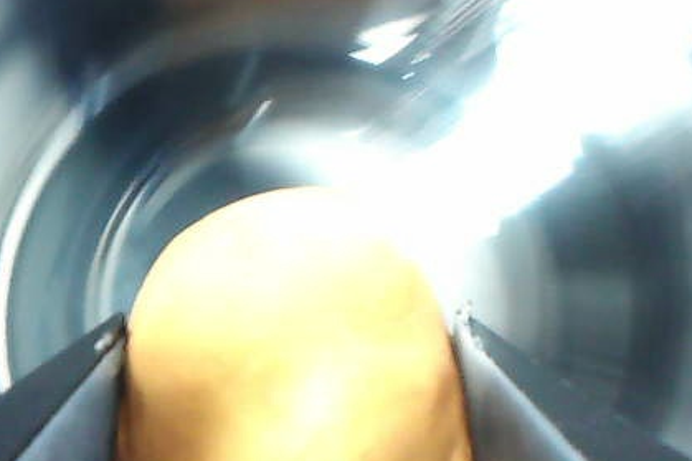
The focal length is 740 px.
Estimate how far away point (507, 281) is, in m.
0.25
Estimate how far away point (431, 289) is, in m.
0.13
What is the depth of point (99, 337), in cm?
12.0
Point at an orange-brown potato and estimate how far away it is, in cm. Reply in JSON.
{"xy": [296, 390], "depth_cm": 10.2}
